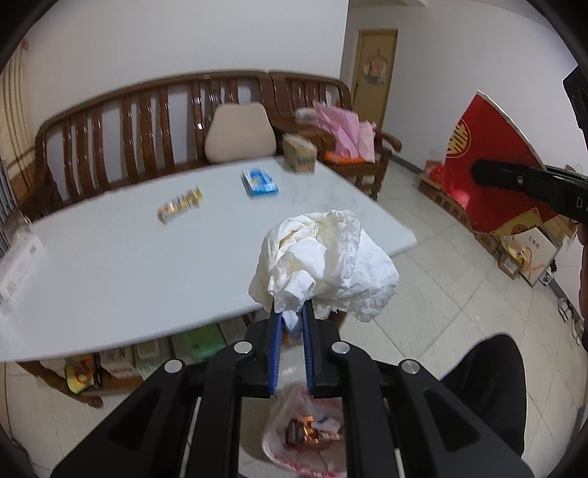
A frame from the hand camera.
**Question:** the depth at the white table at pixel (110, 257) in m? Round it.
**Answer:** Approximately 0.31 meters.

**Question:** the depth at the crumpled white tissue at pixel (323, 261) in m? Round it.
**Answer:** Approximately 0.11 meters.

**Question:** the depth at the white plastic bag at pixel (305, 434) in m? Round it.
**Answer:** Approximately 0.48 meters.

**Question:** the depth at the yellow snack wrapper at pixel (180, 204) in m? Round it.
**Answer:** Approximately 0.42 meters.

**Question:** the depth at the blue packet at pixel (259, 182) in m? Round it.
**Answer:** Approximately 0.50 meters.

**Question:** the depth at the spot at pixel (223, 103) in m? Round it.
**Answer:** Approximately 1.21 meters.

